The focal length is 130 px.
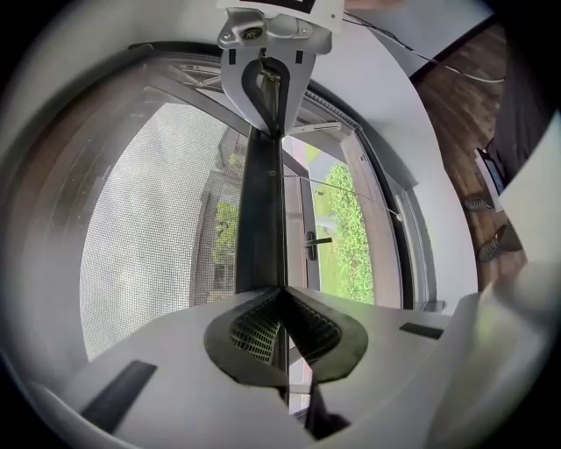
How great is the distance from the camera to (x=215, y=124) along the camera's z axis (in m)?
0.350

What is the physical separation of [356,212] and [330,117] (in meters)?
0.356

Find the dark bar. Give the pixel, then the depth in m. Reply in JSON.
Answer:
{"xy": [260, 210], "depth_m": 0.119}

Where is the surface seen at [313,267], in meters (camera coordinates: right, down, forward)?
(0.136, 0.178, 0.503)

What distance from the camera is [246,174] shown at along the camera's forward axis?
0.412 ft

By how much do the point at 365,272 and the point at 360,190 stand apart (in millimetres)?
282

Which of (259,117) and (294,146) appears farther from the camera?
(294,146)

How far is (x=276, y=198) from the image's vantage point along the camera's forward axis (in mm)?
126

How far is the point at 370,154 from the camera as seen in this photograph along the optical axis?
367 millimetres

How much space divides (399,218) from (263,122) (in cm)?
37.4

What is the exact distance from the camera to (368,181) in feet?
1.228

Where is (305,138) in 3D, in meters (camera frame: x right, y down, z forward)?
(0.110, -0.353, 0.494)

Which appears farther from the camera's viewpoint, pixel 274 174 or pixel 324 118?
pixel 324 118

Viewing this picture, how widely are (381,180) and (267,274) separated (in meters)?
0.424

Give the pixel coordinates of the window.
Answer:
[346, 236]

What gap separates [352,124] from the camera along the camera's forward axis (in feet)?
1.263

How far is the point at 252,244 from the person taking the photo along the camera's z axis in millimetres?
111

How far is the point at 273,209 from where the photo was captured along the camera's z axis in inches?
4.79

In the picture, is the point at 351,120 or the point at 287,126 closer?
the point at 287,126
